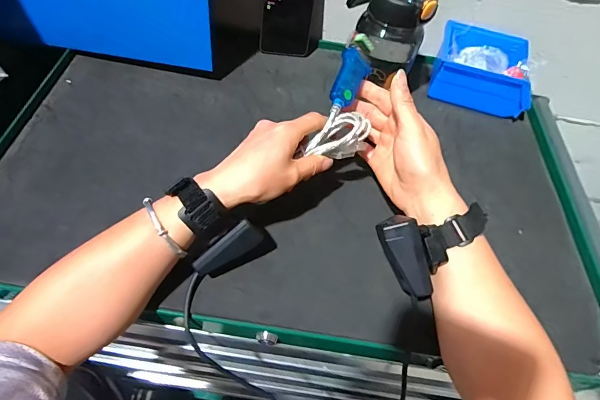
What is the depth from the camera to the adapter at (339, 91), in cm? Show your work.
Opposite edges: (364, 34), (314, 154)
True span across the view ≈ 13.6 cm
Span in pixels = √((364 − 314)² + (154 − 34)²) = 130 px
Focal length ≈ 380 px
Distance = focal length × true span ÷ span in pixels = 380 × 13.6 ÷ 130 = 39.8 cm
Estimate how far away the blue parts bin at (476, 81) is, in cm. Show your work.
Opposite edges: (431, 69), (531, 94)
True span across the view ≈ 15.1 cm
Span in pixels = √((531 − 431)² + (94 − 69)²) = 103 px
Distance = focal length × true span ÷ span in pixels = 380 × 15.1 ÷ 103 = 55.7 cm
